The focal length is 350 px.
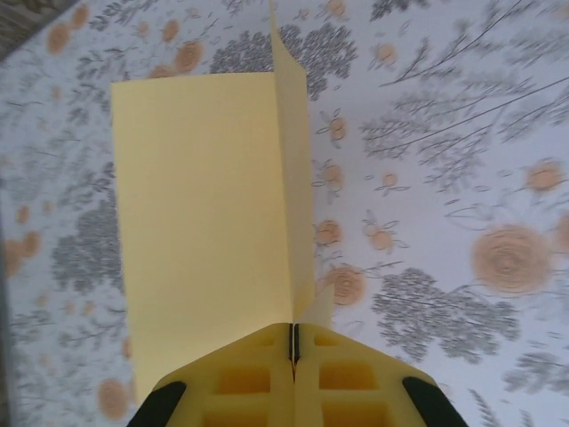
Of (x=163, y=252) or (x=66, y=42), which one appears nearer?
(x=163, y=252)

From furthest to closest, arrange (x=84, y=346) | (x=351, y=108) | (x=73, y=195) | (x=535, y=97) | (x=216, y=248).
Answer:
(x=73, y=195) → (x=84, y=346) → (x=351, y=108) → (x=535, y=97) → (x=216, y=248)

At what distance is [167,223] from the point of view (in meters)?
0.17

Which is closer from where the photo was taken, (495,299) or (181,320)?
(181,320)

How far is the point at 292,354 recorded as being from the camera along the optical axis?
0.07m

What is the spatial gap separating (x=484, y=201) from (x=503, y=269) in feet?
0.14

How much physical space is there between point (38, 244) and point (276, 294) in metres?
0.36

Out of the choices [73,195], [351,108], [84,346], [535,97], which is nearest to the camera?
[535,97]

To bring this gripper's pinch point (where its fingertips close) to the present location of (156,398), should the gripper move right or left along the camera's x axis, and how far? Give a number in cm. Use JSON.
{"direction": "left", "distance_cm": 2.4}

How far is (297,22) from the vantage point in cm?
28.0

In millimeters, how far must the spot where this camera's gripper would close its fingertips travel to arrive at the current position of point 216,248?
88

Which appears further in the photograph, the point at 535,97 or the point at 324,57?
the point at 324,57

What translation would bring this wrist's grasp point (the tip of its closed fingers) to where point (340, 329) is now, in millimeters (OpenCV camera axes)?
(37, 49, 154)

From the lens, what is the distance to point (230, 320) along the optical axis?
171mm

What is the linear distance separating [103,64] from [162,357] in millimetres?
331

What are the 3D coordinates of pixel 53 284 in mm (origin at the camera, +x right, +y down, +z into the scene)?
(-256, 77, 375)

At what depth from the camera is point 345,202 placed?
25.4 centimetres

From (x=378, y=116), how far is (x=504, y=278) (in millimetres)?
134

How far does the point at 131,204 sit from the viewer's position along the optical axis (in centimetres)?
17.8

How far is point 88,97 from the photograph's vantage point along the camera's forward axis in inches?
14.76

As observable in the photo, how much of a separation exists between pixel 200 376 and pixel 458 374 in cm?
20.8

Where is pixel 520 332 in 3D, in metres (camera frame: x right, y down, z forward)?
(0.140, 0.071, 0.205)

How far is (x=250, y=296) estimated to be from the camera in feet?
0.56

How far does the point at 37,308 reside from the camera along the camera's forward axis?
383mm

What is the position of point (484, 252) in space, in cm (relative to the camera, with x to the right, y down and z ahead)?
(12.4, 2.4, 21.6)

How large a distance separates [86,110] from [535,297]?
0.44 m

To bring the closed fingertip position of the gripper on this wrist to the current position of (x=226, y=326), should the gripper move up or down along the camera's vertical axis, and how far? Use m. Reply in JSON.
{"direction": "down", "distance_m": 0.021}
